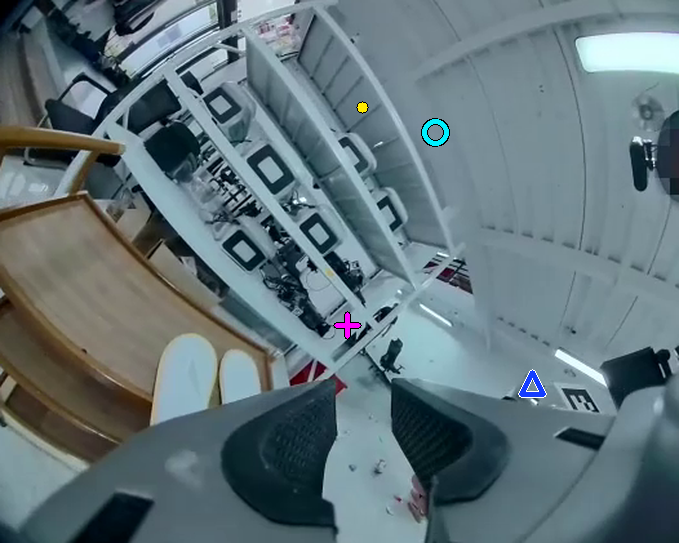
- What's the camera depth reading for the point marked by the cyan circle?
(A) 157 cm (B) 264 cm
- (A) 157 cm
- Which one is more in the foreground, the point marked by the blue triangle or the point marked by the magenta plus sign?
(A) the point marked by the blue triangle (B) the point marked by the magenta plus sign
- (B) the point marked by the magenta plus sign
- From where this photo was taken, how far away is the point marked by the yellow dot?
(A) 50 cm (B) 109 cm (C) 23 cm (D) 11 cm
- (B) 109 cm
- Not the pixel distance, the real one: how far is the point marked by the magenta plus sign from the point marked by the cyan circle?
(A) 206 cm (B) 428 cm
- (A) 206 cm
